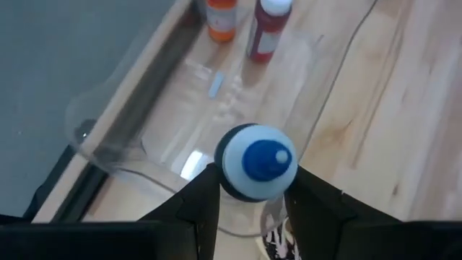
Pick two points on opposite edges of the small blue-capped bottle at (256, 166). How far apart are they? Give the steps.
True span ≈ 2.9 cm
Opposite edges: (248, 124), (263, 200)
Apparent span = √((263 − 248)² + (200 − 124)²) = 77 px
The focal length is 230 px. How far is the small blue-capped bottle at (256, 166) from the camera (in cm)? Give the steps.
Distance = focal length × true span ÷ apparent span = 230 × 2.9 ÷ 77 = 8.7 cm
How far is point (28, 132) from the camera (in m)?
1.070
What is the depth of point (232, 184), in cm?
8.6
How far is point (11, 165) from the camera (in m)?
1.052
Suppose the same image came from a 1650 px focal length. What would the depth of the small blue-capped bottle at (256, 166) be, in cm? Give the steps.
Distance = focal length × true span ÷ apparent span = 1650 × 2.9 ÷ 77 = 62.1 cm
